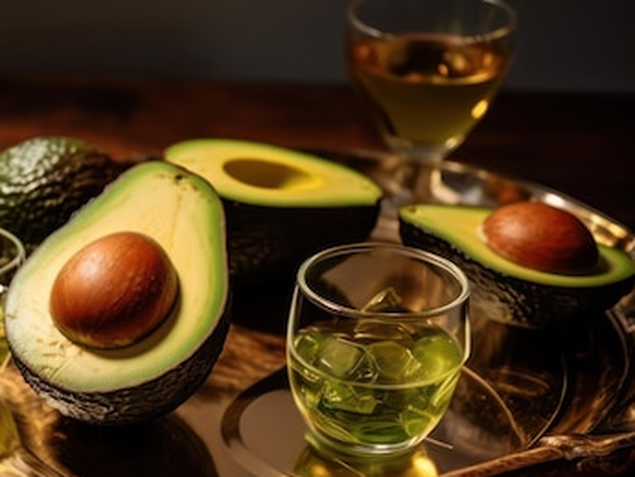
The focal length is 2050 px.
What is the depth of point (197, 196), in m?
0.81
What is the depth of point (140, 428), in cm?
78.8
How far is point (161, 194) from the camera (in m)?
0.81
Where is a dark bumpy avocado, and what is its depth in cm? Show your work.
Position in the image: (162, 347)
Edges: (70, 417), (196, 175)
Apparent size = sqrt((196 - 70)^2 + (417 - 175)^2) = 273 px
Real size ≈ 10.1 cm
Depth = focal length * real size / apparent size = 2050 * 10.1 / 273 = 75.8 cm
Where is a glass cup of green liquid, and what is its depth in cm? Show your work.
Position in the image: (376, 345)
Edges: (354, 453), (396, 245)
Apparent size = sqrt((396 - 354)^2 + (453 - 245)^2) = 212 px
Real size ≈ 8.0 cm
Depth = focal length * real size / apparent size = 2050 * 8.0 / 212 = 77.4 cm
